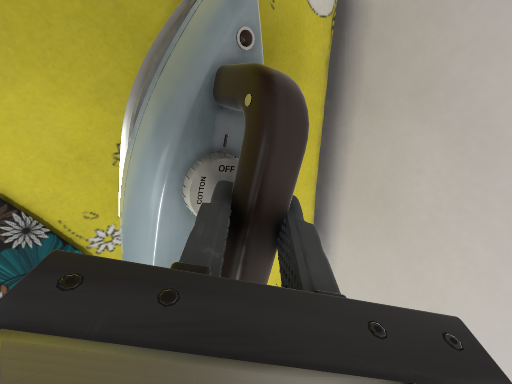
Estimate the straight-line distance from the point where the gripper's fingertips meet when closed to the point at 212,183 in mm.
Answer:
32

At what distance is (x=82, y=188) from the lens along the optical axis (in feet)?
0.763

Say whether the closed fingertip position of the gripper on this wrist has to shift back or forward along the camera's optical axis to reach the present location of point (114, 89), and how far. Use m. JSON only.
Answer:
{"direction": "forward", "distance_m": 0.066}

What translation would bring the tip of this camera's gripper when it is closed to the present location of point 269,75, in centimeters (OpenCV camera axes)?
(0.7, -5.9, -3.9)

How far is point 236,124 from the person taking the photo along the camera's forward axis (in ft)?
0.551

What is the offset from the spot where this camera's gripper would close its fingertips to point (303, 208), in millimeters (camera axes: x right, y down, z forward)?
(79, 21, 258)

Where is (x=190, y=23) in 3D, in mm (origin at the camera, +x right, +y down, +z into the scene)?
(-42, -107, 159)

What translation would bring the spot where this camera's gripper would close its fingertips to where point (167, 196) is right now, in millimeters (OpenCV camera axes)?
(-57, -3, 8)

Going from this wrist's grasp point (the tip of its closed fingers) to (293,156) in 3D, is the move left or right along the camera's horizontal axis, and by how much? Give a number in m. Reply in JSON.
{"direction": "right", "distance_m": 0.018}

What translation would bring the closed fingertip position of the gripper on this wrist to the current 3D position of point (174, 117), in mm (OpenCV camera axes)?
(-48, -51, -3)

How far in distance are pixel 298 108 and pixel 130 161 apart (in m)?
0.121

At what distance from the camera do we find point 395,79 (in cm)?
30.0

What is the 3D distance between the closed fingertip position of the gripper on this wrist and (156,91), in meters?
0.096

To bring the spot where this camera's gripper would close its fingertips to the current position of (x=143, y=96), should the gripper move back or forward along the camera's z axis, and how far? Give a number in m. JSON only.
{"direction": "forward", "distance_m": 0.021}

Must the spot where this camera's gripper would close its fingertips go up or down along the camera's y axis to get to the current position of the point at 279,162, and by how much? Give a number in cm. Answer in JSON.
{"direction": "up", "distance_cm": 1.9}

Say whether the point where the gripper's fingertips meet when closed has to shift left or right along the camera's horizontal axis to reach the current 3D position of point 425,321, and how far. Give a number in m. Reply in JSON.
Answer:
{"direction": "right", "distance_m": 0.046}

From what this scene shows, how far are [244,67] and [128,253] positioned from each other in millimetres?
150

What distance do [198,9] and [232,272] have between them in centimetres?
16.3

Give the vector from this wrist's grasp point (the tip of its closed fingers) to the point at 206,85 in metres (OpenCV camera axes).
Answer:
(-0.029, -0.069, -0.004)

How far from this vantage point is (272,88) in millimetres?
111
